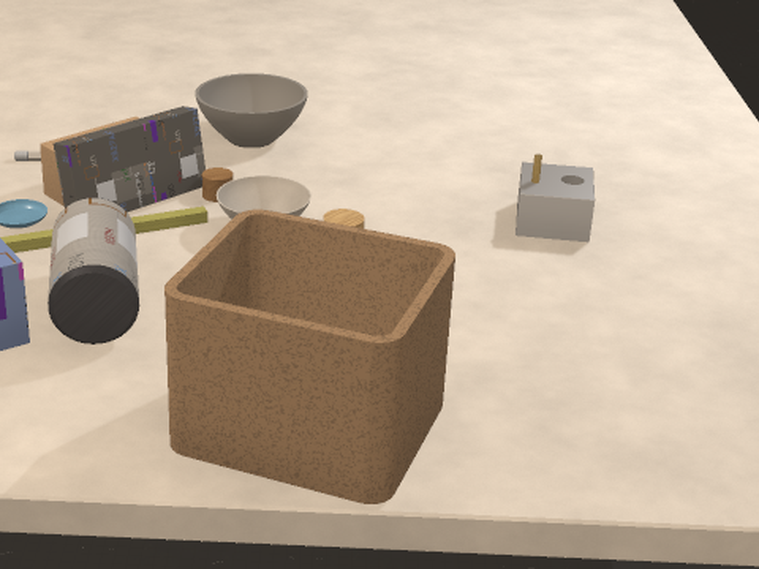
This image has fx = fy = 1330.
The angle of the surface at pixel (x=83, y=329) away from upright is 0 degrees.
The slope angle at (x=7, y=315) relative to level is 90 degrees.
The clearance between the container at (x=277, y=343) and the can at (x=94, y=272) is 7.5 cm.
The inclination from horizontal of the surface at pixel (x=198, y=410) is 90 degrees.
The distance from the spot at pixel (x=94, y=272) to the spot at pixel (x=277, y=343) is 20.9 cm.
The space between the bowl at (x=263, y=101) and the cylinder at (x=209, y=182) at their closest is 7.1 cm.
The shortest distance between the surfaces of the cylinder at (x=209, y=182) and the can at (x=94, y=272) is 14.0 cm.
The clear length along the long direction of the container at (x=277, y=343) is 13.9 cm.
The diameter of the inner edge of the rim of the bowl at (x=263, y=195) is 7.9 cm.
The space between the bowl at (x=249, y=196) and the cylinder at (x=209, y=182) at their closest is 2.6 cm.
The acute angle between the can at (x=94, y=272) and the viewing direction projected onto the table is 12 degrees.
